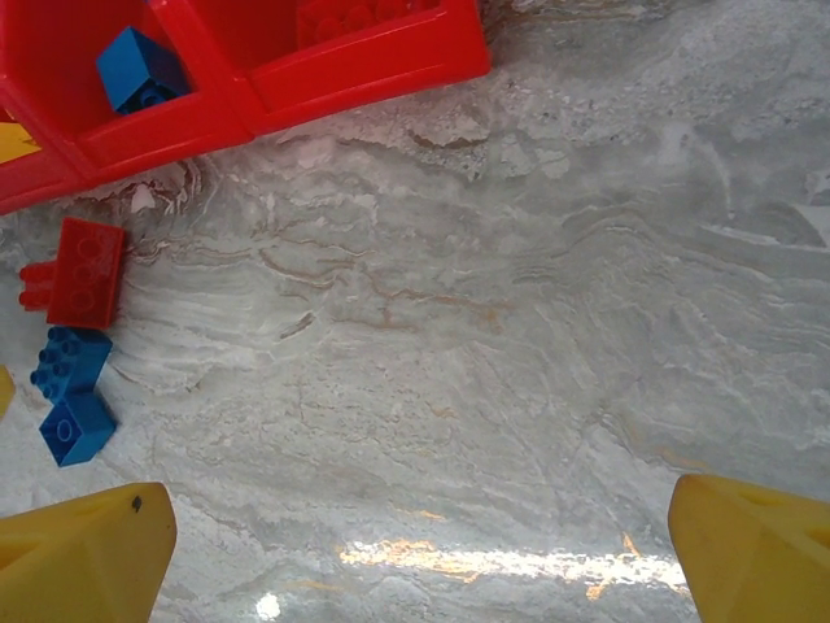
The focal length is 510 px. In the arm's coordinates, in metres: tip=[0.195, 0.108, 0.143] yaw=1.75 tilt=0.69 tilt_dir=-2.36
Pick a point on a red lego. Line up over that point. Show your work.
Red lego: pixel (73, 286)
Spot straight below the gripper: (554, 426)
Gap right in the image: about -0.274 m
Gap up in the image: about 0.079 m
Image right, in the arm's axes = (cos(yaw), sin(yaw)) = (cos(1.75), sin(1.75)) = (-0.178, 0.984)
Image up, in the arm's axes = (-sin(yaw), cos(yaw)) = (-0.984, -0.178)
Move = gap right * image right + gap up * image up = -0.274 * (-0.178, 0.984) + 0.079 * (-0.984, -0.178) = (-0.029, -0.284) m
Target = tip + move = (0.195, 0.108) + (-0.029, -0.284) = (0.166, -0.176) m
Length of the move = sqrt((-0.029)^2 + (-0.284)^2) = 0.285 m
Already lined up (within 0.02 m)? 0.285 >= 0.02, so no
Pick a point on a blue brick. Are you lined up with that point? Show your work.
Blue brick: pixel (73, 357)
Spot straight below the gripper: (554, 426)
Gap right in the image: about -0.285 m
Gap up in the image: about 0.037 m
Image right, in the arm's axes = (cos(yaw), sin(yaw)) = (cos(1.75), sin(1.75)) = (-0.178, 0.984)
Image up, in the arm's axes = (-sin(yaw), cos(yaw)) = (-0.984, -0.178)
Move = gap right * image right + gap up * image up = -0.285 * (-0.178, 0.984) + 0.037 * (-0.984, -0.178) = (0.014, -0.287) m
Target = tip + move = (0.195, 0.108) + (0.014, -0.287) = (0.209, -0.179) m
Length of the move = sqrt(0.014^2 + (-0.287)^2) = 0.287 m
Lined up (within 0.02 m)? 0.287 >= 0.02, so no
